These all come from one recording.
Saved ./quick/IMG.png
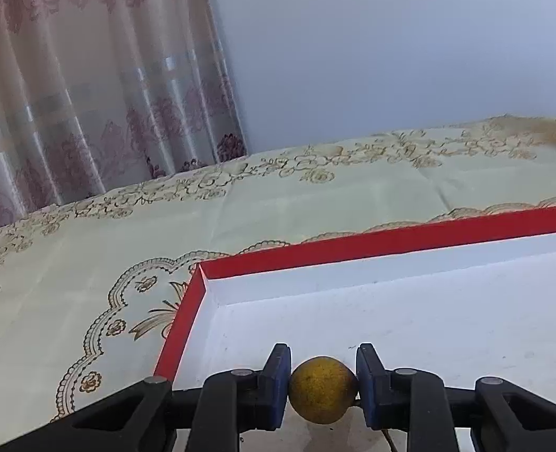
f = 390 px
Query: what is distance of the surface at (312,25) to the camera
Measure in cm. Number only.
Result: 101.7
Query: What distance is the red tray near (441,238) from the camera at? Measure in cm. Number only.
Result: 23.4
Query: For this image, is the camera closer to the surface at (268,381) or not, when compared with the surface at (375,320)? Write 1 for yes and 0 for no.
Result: 1
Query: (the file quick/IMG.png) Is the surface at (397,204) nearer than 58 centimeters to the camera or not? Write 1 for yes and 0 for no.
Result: 1
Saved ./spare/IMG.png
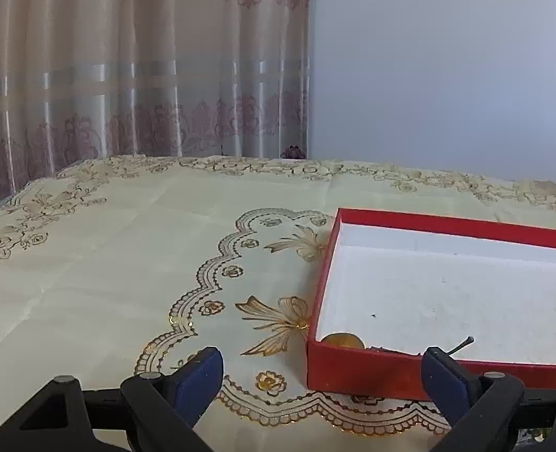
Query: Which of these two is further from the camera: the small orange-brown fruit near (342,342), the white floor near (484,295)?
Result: white floor
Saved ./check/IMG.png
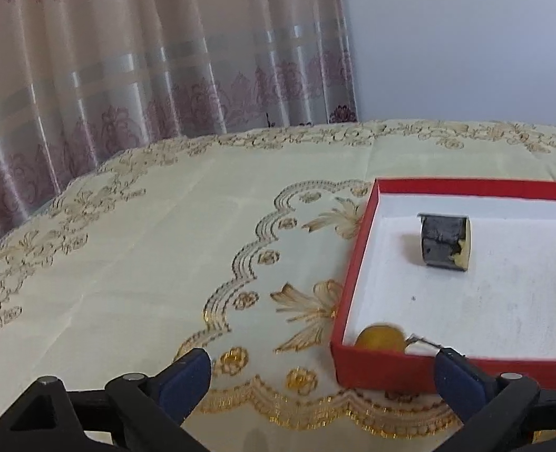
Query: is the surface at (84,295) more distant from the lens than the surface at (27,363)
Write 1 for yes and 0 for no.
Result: 1
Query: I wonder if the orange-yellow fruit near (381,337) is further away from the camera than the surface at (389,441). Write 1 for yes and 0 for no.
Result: 1
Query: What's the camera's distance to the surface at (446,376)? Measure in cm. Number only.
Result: 11.3
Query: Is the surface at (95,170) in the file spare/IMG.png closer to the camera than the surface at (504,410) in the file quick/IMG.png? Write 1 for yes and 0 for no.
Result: 0
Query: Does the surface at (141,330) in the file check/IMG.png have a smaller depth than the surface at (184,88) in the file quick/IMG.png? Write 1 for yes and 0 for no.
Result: 1
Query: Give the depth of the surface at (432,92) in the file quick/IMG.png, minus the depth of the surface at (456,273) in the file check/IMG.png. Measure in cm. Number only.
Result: 73.8
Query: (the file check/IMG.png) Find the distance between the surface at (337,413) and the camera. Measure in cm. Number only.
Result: 17.6
